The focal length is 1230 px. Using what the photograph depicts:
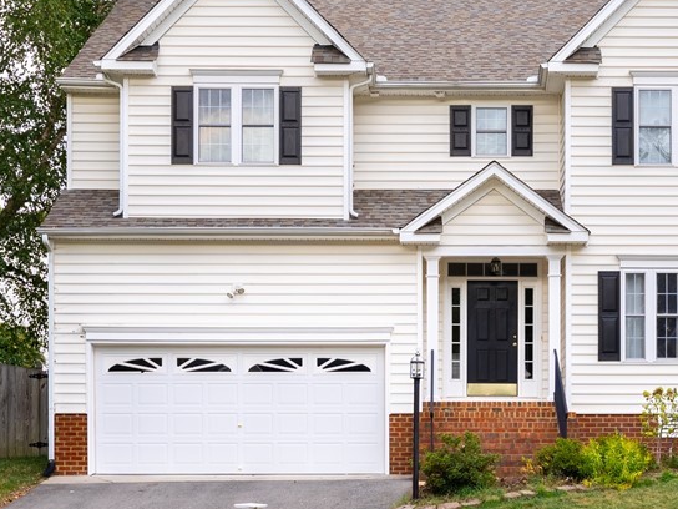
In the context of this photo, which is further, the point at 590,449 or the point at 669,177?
the point at 669,177

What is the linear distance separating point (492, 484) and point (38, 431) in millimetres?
11091

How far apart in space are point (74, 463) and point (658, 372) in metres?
9.57

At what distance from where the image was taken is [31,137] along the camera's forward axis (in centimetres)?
2644

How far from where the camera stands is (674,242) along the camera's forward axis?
20.1 m

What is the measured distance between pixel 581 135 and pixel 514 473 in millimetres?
5793

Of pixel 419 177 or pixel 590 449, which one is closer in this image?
pixel 590 449

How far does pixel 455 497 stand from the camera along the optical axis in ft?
53.2

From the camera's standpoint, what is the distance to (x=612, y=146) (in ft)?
66.5

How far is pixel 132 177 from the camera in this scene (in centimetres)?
2067

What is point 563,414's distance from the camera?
744 inches

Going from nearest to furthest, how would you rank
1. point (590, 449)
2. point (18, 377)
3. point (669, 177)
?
point (590, 449)
point (669, 177)
point (18, 377)

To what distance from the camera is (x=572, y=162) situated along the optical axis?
20287 mm

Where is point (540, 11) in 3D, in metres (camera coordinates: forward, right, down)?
(24.73, 4.04, -4.85)

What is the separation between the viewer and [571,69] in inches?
792

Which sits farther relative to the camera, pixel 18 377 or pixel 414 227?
pixel 18 377

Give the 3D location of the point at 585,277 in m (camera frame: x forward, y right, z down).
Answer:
(20.05, 4.05, 0.38)

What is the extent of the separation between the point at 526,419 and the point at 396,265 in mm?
3315

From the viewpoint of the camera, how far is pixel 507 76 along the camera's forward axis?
852 inches

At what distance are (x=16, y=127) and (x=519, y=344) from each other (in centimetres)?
1206

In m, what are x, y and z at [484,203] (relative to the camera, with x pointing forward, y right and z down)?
(20.00, 2.37, -0.82)

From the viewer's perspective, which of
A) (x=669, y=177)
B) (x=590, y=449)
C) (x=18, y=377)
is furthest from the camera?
(x=18, y=377)

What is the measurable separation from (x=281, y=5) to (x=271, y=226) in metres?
3.77
